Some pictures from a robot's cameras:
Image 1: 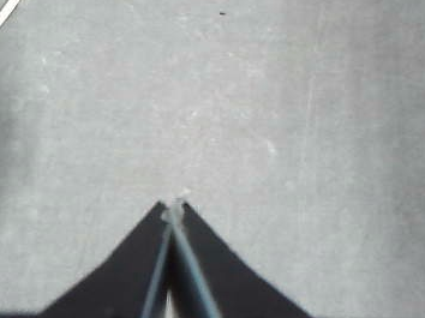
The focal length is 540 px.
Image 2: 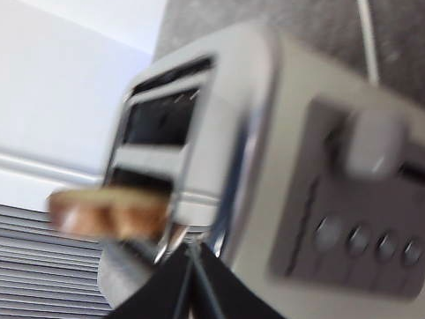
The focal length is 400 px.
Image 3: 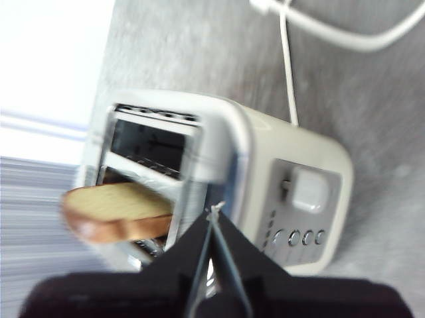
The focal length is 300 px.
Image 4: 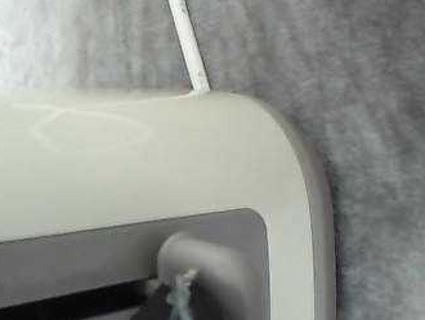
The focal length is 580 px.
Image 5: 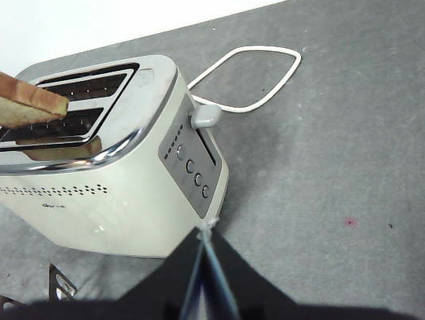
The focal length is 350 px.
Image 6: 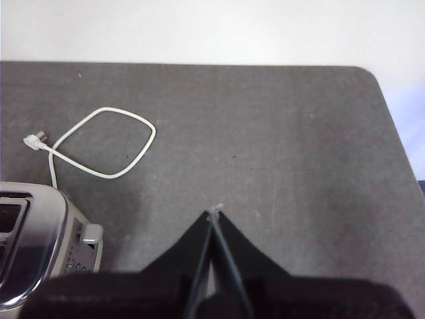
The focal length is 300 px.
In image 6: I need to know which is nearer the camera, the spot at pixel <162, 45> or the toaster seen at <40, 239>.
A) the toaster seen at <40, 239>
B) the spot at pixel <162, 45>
A) the toaster seen at <40, 239>

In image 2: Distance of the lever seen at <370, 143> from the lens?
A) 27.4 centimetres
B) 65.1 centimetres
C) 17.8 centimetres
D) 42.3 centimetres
C) 17.8 centimetres

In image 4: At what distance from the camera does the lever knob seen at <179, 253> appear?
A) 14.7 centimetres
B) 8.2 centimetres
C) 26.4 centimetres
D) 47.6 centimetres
A) 14.7 centimetres

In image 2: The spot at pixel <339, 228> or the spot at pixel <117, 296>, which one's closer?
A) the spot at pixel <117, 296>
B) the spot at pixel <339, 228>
B) the spot at pixel <339, 228>

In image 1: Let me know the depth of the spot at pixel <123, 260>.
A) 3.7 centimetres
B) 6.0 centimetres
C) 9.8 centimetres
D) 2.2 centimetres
C) 9.8 centimetres

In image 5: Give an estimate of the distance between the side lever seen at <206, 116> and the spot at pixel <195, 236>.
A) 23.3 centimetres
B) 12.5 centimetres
A) 23.3 centimetres

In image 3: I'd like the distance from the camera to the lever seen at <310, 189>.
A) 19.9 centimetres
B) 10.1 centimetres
A) 19.9 centimetres

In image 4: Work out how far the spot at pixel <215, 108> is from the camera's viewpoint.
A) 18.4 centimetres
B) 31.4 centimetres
A) 18.4 centimetres

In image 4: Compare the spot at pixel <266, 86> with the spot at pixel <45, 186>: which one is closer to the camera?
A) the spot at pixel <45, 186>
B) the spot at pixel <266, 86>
A) the spot at pixel <45, 186>

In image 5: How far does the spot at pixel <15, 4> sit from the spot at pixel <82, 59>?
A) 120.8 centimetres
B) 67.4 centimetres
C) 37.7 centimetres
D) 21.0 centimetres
D) 21.0 centimetres

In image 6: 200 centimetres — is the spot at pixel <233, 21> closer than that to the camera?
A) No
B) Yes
B) Yes

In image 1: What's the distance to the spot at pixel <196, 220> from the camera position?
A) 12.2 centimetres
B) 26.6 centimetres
A) 12.2 centimetres

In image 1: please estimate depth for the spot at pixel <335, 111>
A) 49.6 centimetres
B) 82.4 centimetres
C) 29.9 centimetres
A) 49.6 centimetres

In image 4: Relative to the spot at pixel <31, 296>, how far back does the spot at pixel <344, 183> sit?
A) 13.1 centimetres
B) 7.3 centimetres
B) 7.3 centimetres

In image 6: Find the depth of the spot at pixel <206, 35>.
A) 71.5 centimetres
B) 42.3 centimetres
A) 71.5 centimetres

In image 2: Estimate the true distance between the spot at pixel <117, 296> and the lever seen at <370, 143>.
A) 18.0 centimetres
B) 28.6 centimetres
A) 18.0 centimetres

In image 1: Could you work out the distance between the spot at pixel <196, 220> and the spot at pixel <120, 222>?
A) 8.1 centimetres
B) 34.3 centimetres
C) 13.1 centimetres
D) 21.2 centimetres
B) 34.3 centimetres

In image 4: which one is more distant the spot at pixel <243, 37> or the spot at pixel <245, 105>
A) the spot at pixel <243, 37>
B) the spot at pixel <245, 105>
A) the spot at pixel <243, 37>

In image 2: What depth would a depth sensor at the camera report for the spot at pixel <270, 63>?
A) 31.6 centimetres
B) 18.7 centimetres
B) 18.7 centimetres

